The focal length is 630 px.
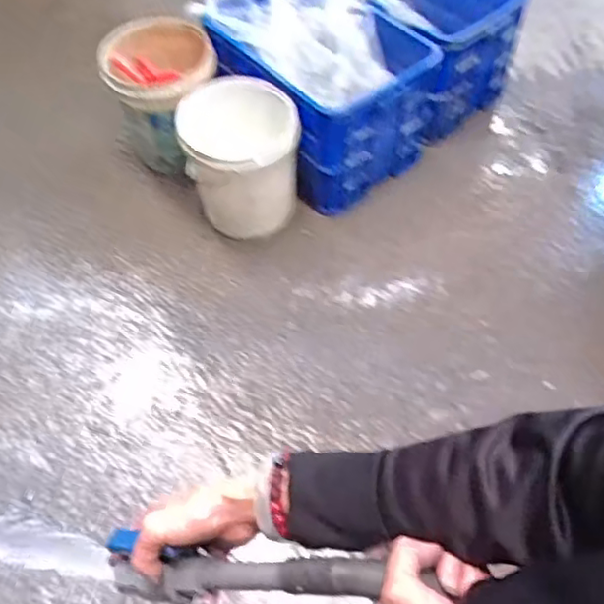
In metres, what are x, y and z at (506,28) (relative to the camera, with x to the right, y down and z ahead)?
(0.643, -0.863, 1.988)

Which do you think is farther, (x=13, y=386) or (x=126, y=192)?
(x=126, y=192)

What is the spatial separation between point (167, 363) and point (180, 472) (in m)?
0.29

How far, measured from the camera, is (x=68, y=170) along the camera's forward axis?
6.087 ft

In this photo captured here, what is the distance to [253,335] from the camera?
5.401 feet

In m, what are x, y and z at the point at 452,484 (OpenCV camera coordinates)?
(0.095, 0.116, 0.399)

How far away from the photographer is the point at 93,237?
1811 mm

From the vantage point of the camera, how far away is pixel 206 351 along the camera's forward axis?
162.4 centimetres

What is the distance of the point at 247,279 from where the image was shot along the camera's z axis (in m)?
1.75

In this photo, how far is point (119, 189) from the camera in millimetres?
1884

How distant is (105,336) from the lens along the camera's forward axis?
165.7 centimetres

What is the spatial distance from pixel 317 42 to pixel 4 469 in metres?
1.38

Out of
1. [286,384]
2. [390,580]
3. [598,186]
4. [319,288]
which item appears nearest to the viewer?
[390,580]

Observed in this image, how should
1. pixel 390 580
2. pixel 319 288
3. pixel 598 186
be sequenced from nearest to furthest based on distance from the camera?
pixel 390 580
pixel 319 288
pixel 598 186

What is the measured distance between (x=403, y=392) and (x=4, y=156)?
4.252ft

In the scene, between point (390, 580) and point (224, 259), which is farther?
point (224, 259)

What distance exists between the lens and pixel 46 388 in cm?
158.4

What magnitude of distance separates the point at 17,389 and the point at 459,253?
4.103 feet

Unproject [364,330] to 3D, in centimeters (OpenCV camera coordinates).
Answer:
(16.3, 7.3, 165.0)

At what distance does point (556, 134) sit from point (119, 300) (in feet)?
4.99

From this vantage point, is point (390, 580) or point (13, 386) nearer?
point (390, 580)

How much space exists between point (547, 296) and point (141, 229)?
1.21 meters

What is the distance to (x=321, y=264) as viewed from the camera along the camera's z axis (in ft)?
5.93
